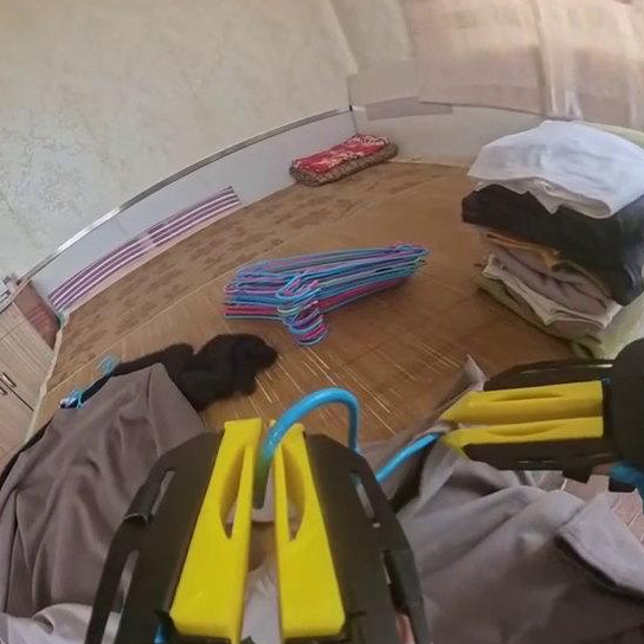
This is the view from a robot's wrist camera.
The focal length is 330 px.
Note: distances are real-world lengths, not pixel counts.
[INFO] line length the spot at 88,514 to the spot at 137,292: 1.20 meters
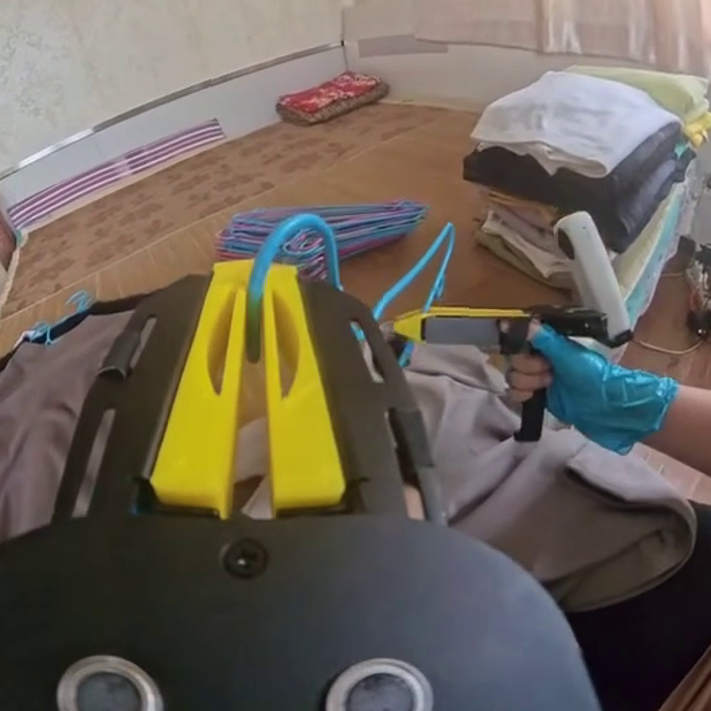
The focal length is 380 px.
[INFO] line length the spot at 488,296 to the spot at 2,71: 2.22 meters
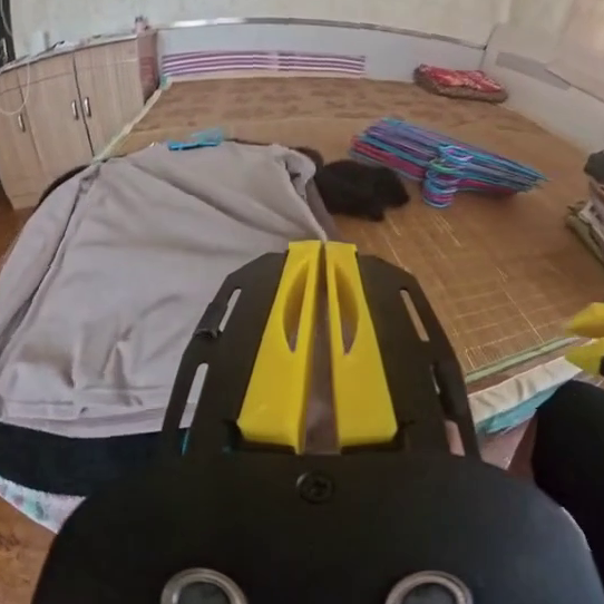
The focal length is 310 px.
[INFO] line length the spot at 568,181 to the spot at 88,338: 1.34 meters
